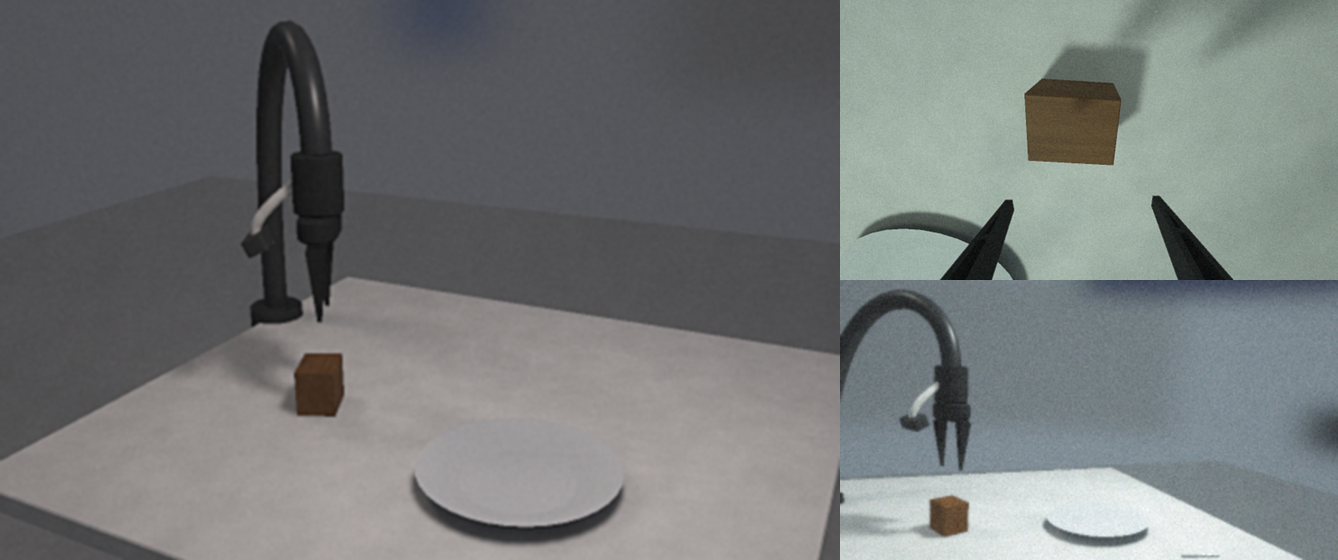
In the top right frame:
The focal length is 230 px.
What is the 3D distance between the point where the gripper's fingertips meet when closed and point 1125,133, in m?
0.136

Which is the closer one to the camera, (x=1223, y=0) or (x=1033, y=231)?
(x=1223, y=0)

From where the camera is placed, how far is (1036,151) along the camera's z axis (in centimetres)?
17.3

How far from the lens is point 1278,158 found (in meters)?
0.246

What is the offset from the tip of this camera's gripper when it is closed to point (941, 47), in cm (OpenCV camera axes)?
(-12.8, -11.2, 9.2)

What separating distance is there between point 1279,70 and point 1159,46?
0.114 meters

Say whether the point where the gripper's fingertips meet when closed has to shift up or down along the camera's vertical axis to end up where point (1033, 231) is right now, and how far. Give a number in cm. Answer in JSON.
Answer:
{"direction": "down", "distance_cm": 8.6}

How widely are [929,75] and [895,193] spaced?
156 mm

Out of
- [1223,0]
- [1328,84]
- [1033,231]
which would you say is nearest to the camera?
[1223,0]

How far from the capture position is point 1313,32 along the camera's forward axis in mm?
195

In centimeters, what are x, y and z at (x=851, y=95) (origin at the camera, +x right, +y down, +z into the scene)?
(-22.8, -4.3, 22.0)

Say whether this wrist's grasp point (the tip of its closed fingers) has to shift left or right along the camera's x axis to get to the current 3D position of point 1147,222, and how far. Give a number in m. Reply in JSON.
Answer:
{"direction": "right", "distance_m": 0.076}

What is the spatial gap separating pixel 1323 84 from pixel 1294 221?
17.0 cm

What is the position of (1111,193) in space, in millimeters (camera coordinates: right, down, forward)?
(26, 62, 266)

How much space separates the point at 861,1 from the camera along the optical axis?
0.188 metres

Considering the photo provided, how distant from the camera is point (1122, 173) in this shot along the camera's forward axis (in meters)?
0.254

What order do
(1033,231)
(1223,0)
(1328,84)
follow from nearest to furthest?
(1223,0)
(1328,84)
(1033,231)

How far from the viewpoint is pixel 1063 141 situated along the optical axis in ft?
0.555

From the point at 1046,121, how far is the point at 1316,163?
0.293m

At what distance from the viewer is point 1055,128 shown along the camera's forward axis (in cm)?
16.5

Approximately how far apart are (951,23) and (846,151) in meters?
0.190

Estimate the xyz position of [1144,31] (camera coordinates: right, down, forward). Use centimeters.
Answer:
(4.8, -9.3, 19.6)

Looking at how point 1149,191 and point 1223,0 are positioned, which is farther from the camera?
point 1149,191

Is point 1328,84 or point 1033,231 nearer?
point 1328,84

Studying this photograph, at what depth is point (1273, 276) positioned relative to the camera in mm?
324

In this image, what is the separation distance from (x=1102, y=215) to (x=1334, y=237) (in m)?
0.299

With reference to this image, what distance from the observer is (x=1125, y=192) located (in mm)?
265
